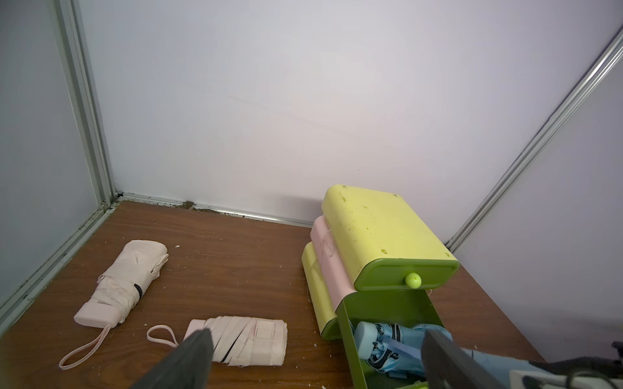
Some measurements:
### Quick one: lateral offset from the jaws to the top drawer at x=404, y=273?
Right: 14.3 cm

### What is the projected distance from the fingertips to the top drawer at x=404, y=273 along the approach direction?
~19.8 cm

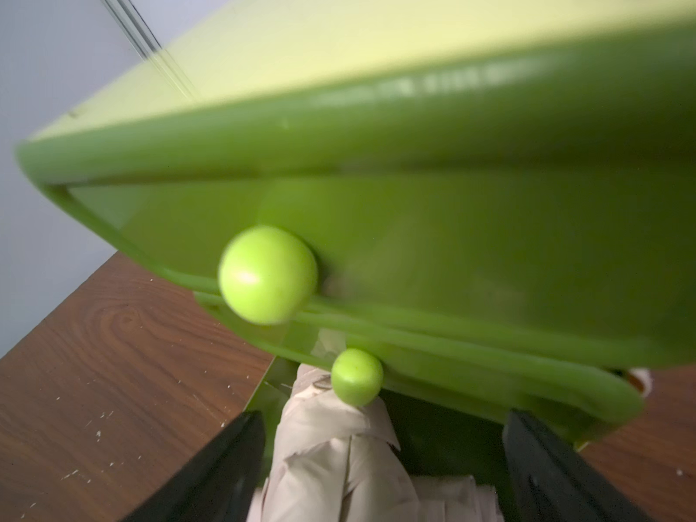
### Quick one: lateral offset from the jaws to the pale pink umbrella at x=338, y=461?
Left: 1.6 cm

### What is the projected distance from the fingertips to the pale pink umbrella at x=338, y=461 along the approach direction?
~2.4 cm

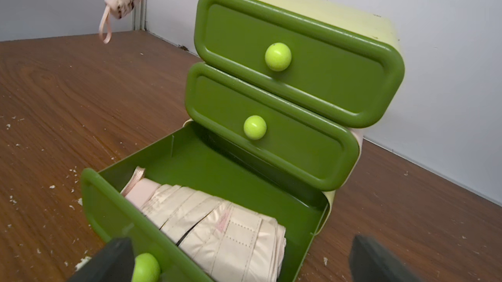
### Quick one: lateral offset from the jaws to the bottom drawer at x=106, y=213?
Left: 11.5 cm

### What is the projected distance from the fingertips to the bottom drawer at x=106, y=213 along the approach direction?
~10.9 cm

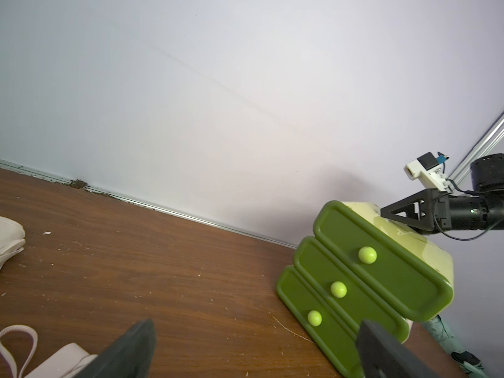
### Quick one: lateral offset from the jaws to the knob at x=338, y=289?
Right: 14.2 cm

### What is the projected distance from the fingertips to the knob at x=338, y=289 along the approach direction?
~18.7 cm

